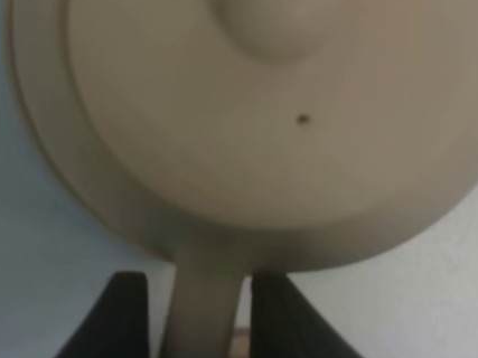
(1) is the teapot near [292, 74] left of the jaws
Return a boolean.
Solution: false
(2) Would the teapot near [292, 74] remain out ahead of the end effector after it moves 3 inches forward? Return a boolean.
Solution: false
